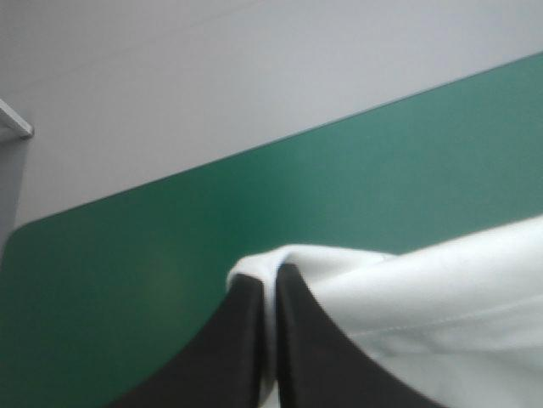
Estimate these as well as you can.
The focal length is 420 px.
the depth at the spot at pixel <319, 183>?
20.3in.

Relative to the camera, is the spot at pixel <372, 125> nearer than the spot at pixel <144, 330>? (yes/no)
No.

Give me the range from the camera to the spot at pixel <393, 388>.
2.5in.

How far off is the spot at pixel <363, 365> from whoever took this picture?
2.8in.

